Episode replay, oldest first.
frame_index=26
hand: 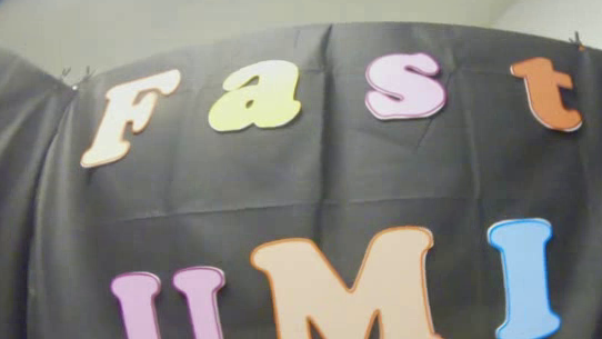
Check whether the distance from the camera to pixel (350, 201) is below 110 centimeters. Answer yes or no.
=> Yes.
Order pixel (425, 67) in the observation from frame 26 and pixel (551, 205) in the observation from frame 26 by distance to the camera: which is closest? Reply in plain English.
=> I'd say pixel (551, 205) in the observation from frame 26.
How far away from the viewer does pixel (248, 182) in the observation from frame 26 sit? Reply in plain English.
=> Roughly 79 centimeters from the viewpoint.
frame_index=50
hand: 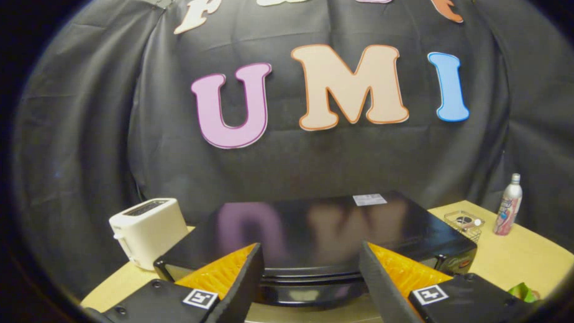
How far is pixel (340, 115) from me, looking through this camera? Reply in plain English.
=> Around 58 centimeters.
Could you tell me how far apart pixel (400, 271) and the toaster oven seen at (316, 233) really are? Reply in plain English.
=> Around 13 centimeters.
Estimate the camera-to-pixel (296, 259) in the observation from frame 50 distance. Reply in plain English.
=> Maybe 17 centimeters.
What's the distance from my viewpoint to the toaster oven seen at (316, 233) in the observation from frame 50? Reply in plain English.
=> I'd estimate 21 centimeters.
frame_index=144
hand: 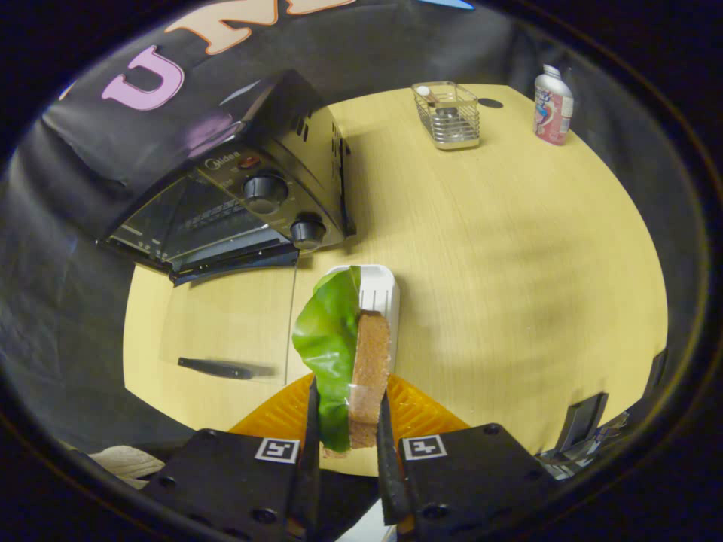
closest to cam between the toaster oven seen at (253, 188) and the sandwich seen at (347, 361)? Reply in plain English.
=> The sandwich is closer to the camera.
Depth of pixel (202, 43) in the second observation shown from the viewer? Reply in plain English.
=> Roughly 61 centimeters.
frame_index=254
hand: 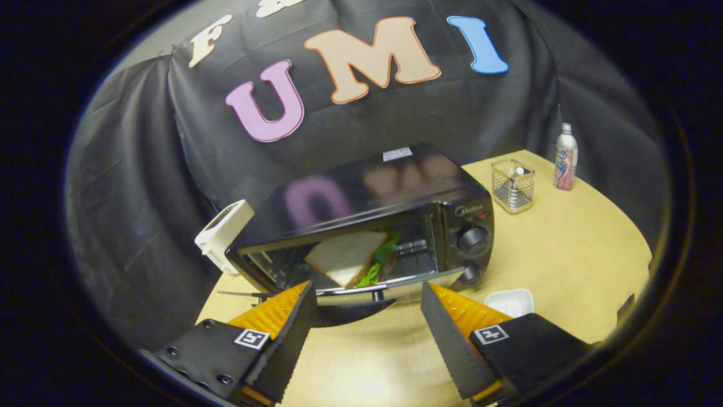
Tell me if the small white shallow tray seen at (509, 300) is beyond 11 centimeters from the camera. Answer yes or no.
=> Yes.
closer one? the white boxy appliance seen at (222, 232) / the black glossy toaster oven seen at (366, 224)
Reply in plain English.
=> The black glossy toaster oven, I think.
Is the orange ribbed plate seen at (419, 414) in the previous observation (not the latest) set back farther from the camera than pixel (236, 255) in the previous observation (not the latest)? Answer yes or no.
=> No.
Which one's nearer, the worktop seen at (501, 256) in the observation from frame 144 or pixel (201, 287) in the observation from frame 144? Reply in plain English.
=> It looks like the worktop seen at (501, 256) in the observation from frame 144 is nearer.
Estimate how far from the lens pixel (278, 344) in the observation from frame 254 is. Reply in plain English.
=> I'd say 6 centimeters.
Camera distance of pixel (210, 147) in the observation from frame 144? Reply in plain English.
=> The depth is 14 centimeters.
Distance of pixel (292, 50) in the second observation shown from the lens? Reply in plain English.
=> Looks like 56 centimeters.
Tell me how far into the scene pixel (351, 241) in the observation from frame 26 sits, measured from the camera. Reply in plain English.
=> Its depth is about 70 centimeters.
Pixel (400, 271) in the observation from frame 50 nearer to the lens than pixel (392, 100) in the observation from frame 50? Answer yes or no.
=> Yes.
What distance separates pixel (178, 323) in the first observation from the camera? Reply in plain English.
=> 69 centimeters.
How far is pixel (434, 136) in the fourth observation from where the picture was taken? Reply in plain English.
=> Pixel (434, 136) in the fourth observation sits about 61 centimeters away.
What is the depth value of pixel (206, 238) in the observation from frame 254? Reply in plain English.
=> It's 40 centimeters away.
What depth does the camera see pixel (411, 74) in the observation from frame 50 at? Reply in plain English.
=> Close to 52 centimeters.
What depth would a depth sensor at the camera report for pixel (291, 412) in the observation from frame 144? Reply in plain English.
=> The depth is 9 centimeters.
